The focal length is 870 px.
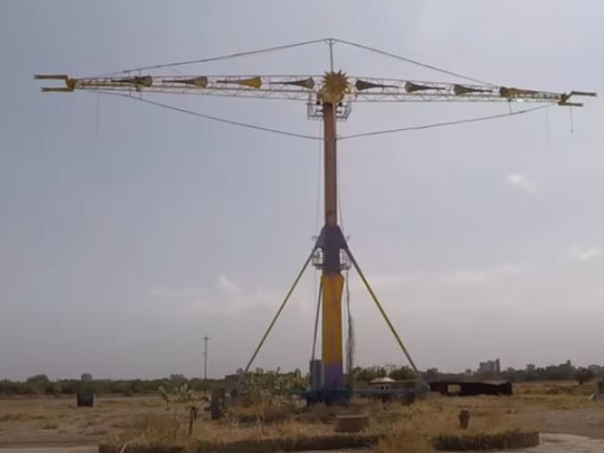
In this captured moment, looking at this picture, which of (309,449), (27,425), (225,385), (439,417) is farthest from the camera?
(225,385)

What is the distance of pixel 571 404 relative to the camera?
47253 mm

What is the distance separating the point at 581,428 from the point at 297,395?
17.9 m

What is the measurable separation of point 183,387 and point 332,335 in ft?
69.5

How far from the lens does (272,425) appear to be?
2878 centimetres

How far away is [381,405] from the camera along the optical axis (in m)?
42.9

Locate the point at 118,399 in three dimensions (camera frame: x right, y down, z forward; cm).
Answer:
(-1480, 1397, 7002)

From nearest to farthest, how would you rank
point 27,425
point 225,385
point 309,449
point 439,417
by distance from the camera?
point 309,449
point 439,417
point 27,425
point 225,385

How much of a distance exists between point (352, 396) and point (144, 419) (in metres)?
23.8

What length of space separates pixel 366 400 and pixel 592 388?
3435 cm

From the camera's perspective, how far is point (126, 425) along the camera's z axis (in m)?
33.2

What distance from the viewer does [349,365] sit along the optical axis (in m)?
53.6

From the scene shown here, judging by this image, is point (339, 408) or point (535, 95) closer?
point (339, 408)

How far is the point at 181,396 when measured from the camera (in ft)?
87.4

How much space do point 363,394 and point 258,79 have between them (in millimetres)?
19746

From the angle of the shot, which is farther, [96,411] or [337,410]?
[96,411]

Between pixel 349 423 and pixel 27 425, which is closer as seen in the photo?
pixel 349 423

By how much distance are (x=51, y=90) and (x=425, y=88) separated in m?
22.9

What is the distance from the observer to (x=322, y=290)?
158 ft

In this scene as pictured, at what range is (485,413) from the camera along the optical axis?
1200 inches

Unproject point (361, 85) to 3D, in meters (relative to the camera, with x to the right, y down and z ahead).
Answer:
(3.77, -8.89, 54.53)

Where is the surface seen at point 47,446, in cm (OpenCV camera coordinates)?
(-771, 667, 2638)

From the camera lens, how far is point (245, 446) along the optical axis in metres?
22.5
